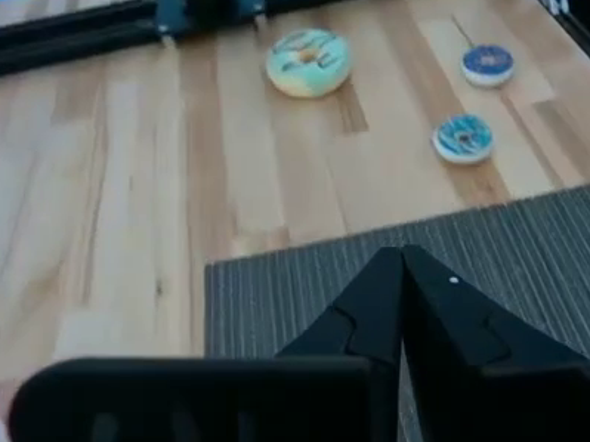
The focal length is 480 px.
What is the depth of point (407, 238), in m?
0.362
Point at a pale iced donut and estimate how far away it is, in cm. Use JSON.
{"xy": [308, 58], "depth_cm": 46.1}
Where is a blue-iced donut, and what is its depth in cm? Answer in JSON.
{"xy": [463, 139], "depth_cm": 39.7}
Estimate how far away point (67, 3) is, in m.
0.614
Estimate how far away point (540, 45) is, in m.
0.489
